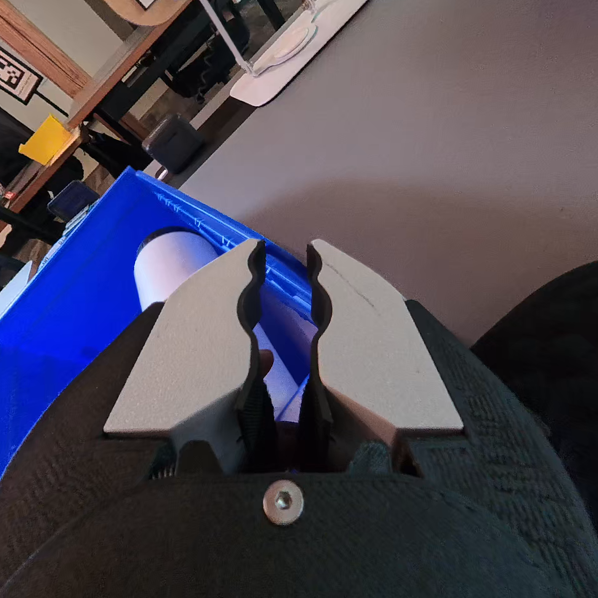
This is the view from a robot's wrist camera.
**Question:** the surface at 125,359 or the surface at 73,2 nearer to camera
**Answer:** the surface at 125,359

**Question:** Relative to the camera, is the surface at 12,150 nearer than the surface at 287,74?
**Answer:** no

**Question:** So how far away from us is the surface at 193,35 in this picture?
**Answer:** 139.6 centimetres

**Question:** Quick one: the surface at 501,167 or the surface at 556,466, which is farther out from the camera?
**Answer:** the surface at 501,167

